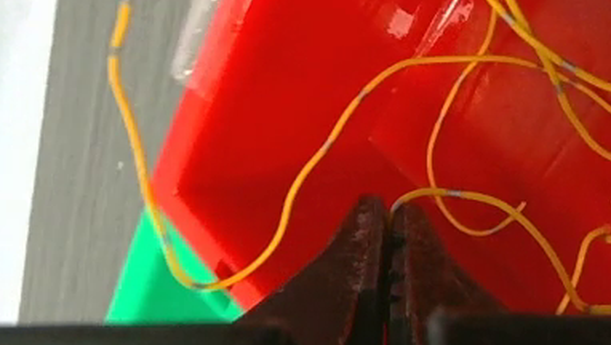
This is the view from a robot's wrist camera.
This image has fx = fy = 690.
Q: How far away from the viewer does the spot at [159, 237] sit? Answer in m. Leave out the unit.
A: 0.189
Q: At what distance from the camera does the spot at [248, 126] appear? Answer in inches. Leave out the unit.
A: 7.0
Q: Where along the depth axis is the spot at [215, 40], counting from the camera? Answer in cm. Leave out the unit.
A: 15.8
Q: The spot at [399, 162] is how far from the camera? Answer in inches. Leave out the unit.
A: 8.6
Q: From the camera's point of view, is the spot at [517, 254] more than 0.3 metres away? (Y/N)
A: N
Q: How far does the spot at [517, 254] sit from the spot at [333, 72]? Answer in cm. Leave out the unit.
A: 7.7
